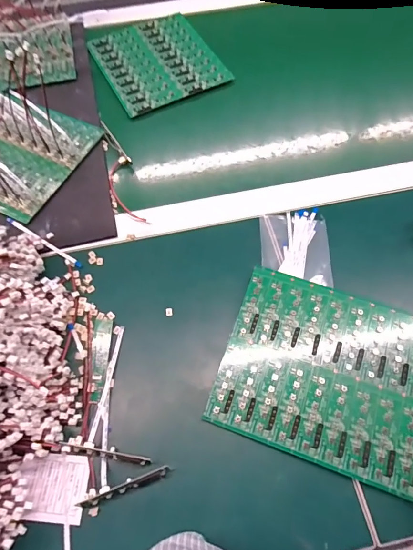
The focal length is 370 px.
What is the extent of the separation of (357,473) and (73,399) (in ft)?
0.907

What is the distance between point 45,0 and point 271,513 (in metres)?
0.760

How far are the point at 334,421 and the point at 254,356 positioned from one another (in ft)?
0.312

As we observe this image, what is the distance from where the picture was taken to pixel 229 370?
371 mm

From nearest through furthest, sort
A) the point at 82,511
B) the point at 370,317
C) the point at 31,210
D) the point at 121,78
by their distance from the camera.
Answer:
the point at 82,511 < the point at 370,317 < the point at 31,210 < the point at 121,78

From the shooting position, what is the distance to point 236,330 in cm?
38.8

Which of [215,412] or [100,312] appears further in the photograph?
[100,312]

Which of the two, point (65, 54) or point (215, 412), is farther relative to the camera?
point (65, 54)

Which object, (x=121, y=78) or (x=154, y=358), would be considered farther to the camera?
(x=121, y=78)

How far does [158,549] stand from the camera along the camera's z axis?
0.259 metres

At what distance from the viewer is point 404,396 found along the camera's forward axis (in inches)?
13.87

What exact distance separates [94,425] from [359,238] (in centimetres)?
35.9

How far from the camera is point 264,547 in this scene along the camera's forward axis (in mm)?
312

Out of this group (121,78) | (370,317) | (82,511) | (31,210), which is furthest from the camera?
(121,78)

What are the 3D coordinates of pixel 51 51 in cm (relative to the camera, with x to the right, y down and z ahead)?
(-24.2, -35.0, 57.2)

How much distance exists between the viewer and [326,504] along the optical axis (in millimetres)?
326

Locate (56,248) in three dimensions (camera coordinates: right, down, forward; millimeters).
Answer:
(-179, -32, 439)

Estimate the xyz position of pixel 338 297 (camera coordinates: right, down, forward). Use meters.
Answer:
(0.143, 0.025, 0.399)

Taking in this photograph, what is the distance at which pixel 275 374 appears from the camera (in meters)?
0.368

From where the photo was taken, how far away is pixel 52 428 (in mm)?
334

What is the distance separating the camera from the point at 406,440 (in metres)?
0.338

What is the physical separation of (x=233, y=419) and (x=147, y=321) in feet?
0.449

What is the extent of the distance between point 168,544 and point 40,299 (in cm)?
25.4
